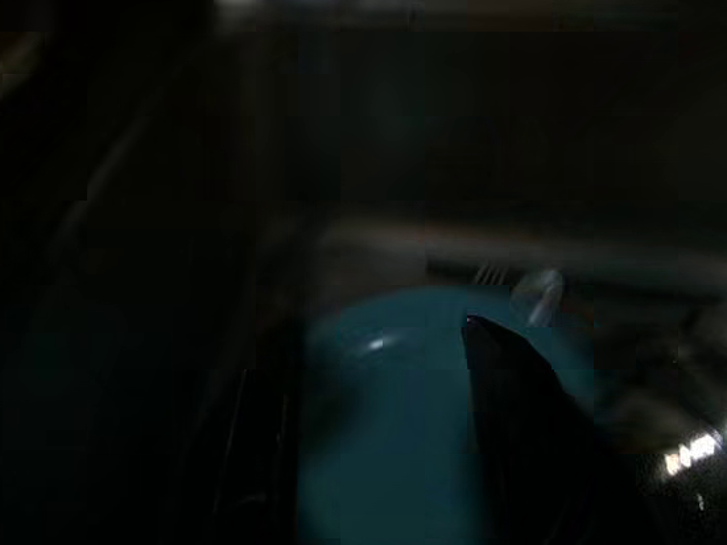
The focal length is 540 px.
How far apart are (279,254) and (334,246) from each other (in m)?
0.043

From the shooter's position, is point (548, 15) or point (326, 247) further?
point (326, 247)

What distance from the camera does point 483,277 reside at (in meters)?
0.398

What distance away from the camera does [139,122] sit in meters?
0.236

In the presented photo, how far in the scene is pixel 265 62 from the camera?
1.055 feet

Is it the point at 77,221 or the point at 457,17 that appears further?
the point at 457,17

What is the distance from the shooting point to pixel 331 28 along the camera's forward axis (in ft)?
1.025

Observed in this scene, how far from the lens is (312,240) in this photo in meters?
0.402

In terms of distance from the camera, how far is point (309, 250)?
0.398 meters

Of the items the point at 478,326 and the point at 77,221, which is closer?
the point at 478,326

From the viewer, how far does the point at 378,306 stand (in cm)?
35.0

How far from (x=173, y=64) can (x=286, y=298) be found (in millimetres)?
170

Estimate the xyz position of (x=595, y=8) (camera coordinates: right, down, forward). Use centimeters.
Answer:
(13.3, -15.2, 30.3)

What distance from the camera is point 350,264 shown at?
1.300ft

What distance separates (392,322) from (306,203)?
114mm

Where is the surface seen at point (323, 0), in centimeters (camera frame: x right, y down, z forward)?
(-2.4, -16.1, 30.5)

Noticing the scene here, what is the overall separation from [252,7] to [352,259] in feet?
0.604
